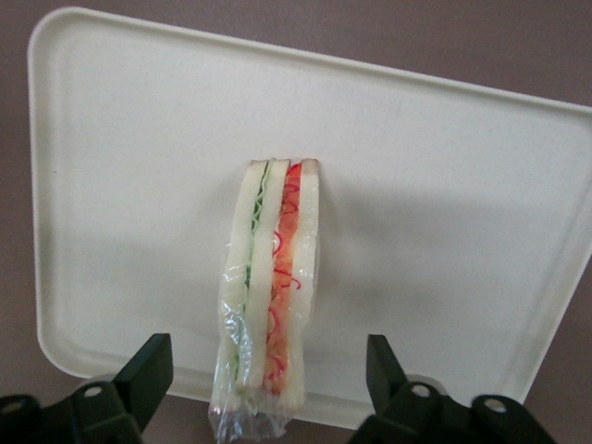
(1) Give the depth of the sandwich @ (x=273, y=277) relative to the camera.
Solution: ~19.6 cm
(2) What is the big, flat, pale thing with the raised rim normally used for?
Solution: Carrying or serving items
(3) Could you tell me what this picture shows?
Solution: A sandwich in clear plastic wrap lies on a pale tray, with two black gripper fingers at the bottom edge of the view.
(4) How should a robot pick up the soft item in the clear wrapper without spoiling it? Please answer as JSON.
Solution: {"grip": "light, on both sides", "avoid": "squeezing hard or tearing the wrapper", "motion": "lift slowly and keep it level"}
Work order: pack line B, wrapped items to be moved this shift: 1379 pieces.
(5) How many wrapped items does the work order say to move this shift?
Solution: 1379 pieces
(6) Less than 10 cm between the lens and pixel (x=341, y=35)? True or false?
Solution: false
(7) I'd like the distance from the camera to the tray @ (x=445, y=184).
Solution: ~24.0 cm
